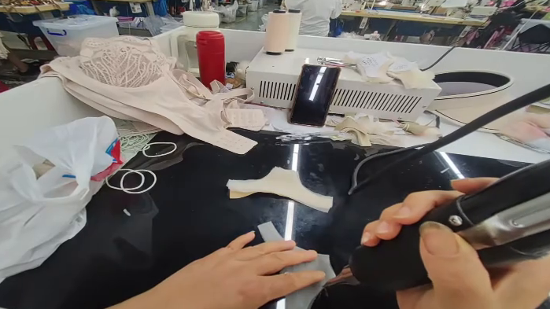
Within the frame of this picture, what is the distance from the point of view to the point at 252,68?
526 millimetres

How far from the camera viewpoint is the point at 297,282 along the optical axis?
0.739ft

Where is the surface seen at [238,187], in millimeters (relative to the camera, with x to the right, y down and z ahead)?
(-53, 61, 336)

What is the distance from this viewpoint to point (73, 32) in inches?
64.11

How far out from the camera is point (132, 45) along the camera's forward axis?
35.6cm

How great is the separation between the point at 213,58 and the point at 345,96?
321 millimetres

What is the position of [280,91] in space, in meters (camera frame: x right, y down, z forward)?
(0.010, -0.188, 0.556)

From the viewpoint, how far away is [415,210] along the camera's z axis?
0.496 feet

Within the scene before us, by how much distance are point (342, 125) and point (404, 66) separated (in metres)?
0.20

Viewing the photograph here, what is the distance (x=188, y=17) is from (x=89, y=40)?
1.167 feet

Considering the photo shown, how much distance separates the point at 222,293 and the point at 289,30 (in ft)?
2.23

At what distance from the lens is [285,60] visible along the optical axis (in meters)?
0.59

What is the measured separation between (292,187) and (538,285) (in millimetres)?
244

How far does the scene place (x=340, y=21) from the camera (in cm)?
280.0

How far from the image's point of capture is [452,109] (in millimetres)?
625

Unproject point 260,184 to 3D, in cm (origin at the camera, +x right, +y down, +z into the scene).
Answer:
(-2.2, 5.7, 34.8)

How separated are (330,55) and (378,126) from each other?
0.28 metres

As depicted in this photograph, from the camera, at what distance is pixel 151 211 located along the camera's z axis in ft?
1.31
